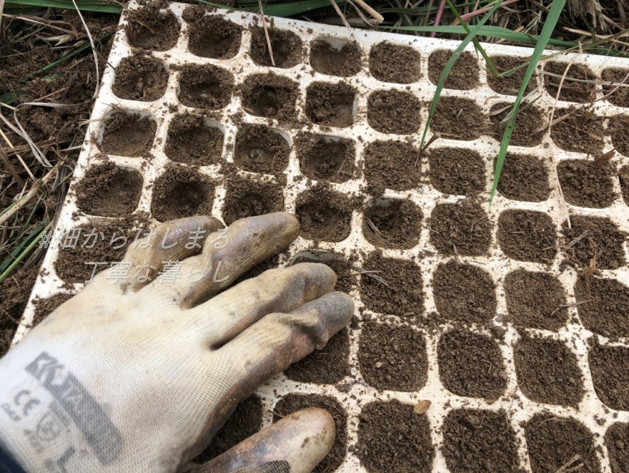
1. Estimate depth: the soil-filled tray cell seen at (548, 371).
roughly 11.3 inches
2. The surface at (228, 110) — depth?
roughly 12.3 inches
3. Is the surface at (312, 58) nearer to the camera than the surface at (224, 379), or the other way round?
the surface at (224, 379)
